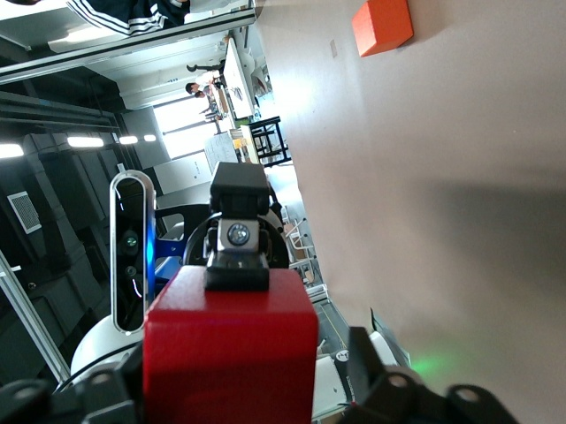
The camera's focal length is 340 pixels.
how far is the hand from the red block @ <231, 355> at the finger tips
53 millimetres

